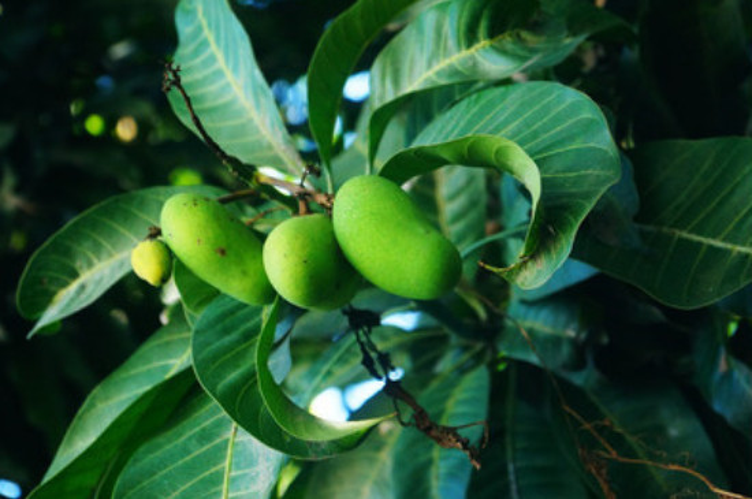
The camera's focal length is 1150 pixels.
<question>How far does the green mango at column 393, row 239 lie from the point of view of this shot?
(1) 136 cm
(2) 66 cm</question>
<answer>2</answer>
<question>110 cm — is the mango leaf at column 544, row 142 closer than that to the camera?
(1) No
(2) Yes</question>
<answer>2</answer>
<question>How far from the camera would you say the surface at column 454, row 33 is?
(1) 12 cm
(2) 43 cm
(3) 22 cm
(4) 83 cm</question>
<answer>4</answer>
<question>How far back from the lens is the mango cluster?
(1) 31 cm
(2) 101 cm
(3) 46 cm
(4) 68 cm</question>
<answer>4</answer>
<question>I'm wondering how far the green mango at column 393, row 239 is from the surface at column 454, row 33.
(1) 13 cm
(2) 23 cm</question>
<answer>2</answer>
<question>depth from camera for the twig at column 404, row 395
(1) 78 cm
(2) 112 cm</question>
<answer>1</answer>
